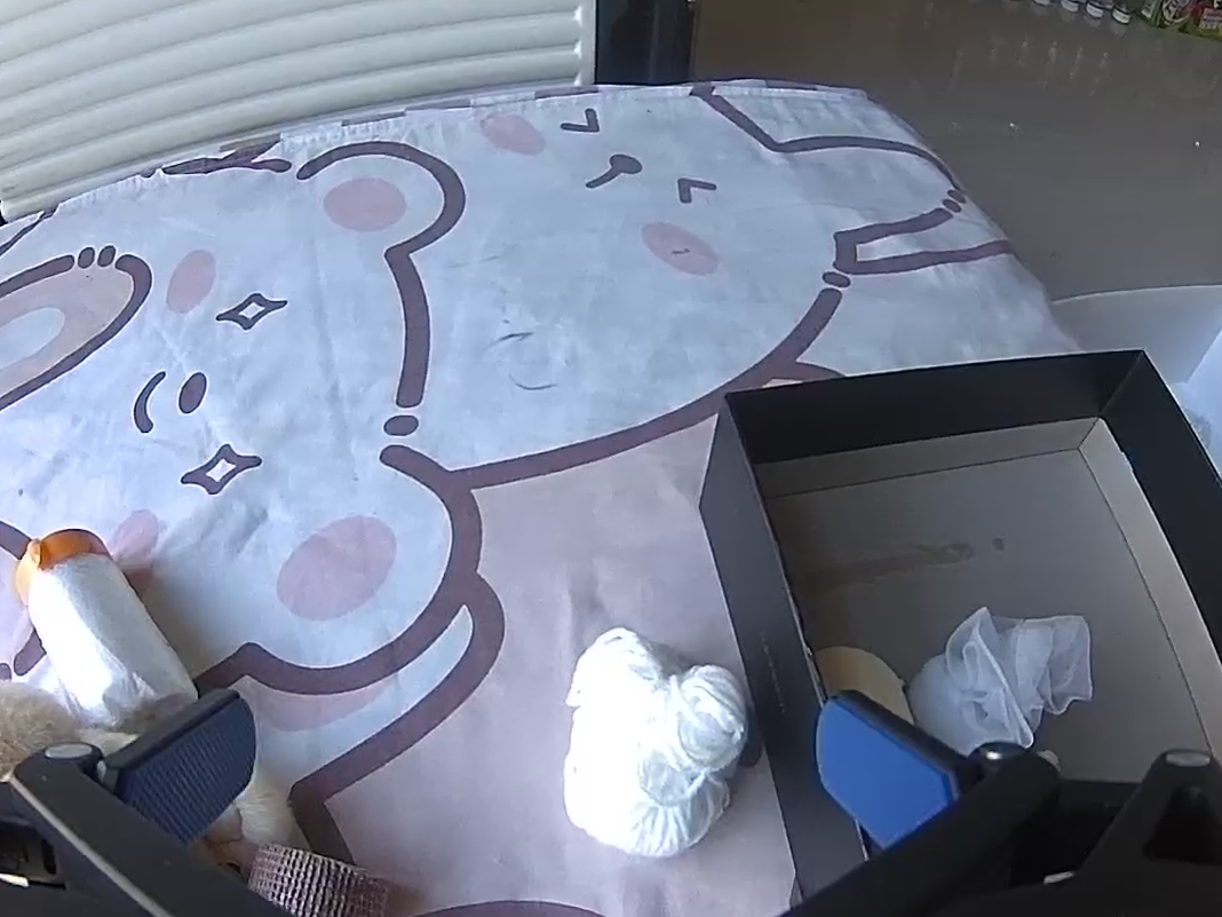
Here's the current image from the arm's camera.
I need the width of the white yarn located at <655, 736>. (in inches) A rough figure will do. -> 2 inches.
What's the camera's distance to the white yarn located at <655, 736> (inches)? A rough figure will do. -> 10 inches.
